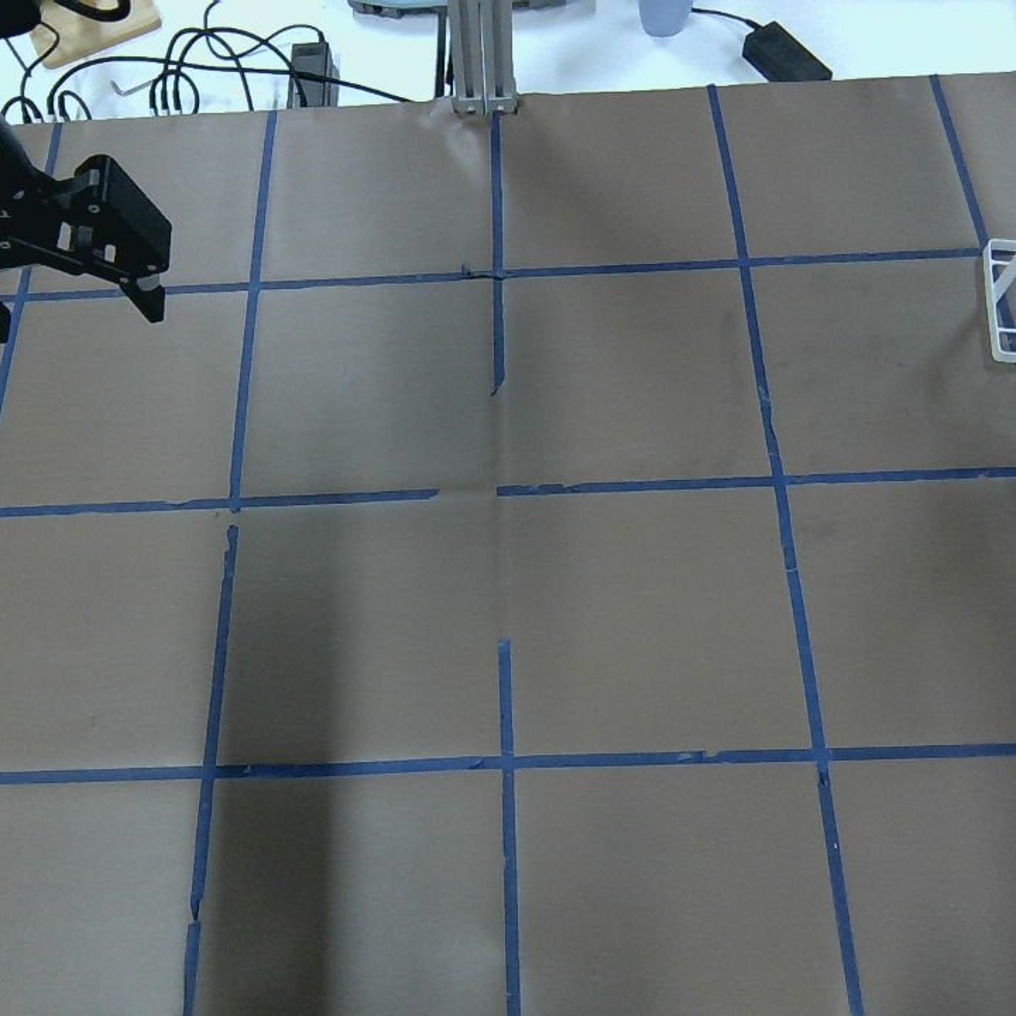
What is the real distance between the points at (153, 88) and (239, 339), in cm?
42.0
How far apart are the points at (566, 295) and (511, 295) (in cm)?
5.4
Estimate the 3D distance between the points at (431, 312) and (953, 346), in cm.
49.3
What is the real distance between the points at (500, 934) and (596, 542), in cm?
32.7
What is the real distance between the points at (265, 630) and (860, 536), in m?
0.516
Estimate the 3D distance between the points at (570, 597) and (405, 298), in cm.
35.3
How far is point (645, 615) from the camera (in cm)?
82.9
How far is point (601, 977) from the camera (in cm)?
71.6
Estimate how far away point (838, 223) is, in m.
0.986
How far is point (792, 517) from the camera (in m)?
0.860
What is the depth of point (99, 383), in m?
0.955
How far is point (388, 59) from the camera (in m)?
1.221
